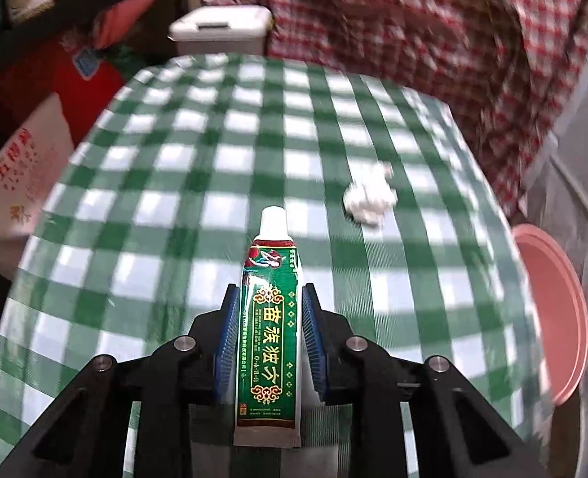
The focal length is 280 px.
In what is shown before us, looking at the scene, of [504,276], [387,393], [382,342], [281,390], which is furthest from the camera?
[504,276]

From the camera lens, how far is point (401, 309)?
178 mm

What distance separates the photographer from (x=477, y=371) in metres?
0.156

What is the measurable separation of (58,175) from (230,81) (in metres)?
0.281

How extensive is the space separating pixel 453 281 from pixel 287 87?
288 mm

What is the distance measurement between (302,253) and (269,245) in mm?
67

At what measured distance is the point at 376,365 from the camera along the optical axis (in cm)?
6.8

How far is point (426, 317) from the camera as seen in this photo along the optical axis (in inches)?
6.98

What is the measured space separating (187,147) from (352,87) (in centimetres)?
24.3

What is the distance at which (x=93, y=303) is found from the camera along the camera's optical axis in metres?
0.146

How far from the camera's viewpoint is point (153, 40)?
526mm

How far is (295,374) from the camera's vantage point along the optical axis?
0.322 ft

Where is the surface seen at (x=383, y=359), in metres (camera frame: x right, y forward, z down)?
(0.026, 0.071, 0.034)

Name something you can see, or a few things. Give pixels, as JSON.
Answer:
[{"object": "pink bin", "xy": [558, 315]}]

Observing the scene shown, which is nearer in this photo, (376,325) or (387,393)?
(387,393)

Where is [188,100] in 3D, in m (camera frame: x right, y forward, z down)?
(-0.120, 0.273, -0.159)

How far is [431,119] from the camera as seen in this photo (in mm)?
328

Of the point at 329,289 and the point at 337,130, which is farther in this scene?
the point at 337,130
